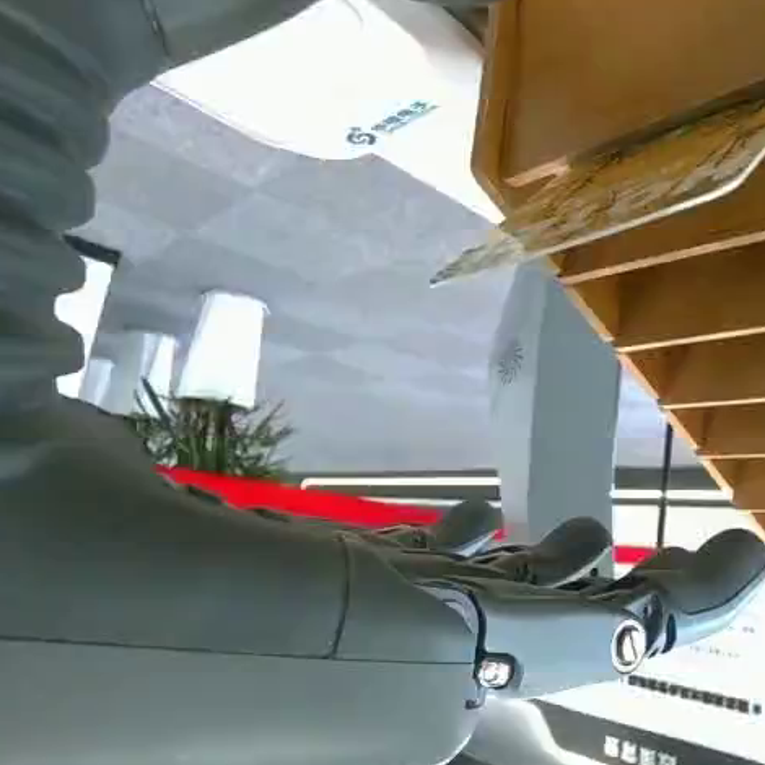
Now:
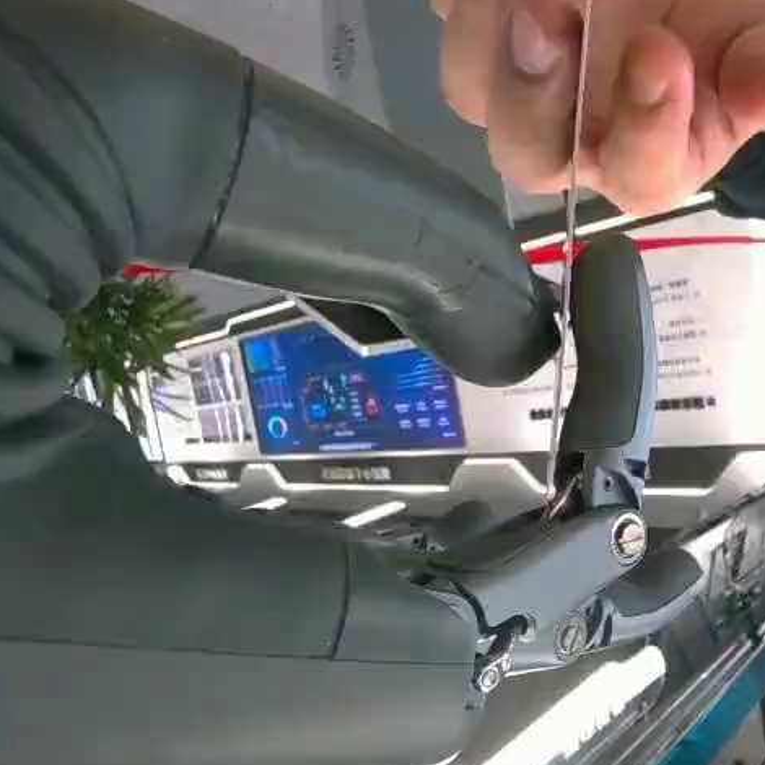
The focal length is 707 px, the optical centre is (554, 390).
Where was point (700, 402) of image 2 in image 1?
[745, 707]
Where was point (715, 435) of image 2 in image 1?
[754, 749]
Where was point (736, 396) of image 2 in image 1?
out of view
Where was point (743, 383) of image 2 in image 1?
out of view
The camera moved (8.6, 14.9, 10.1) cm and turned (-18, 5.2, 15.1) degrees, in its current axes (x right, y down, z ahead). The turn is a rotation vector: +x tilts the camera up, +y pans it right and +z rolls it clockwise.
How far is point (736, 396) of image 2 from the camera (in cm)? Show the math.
Same point in image 1: out of view, so can't triangulate
Depth ≈ 505.8 cm
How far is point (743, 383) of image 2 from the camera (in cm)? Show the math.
Same point in image 1: out of view, so can't triangulate
Depth ≈ 502.1 cm
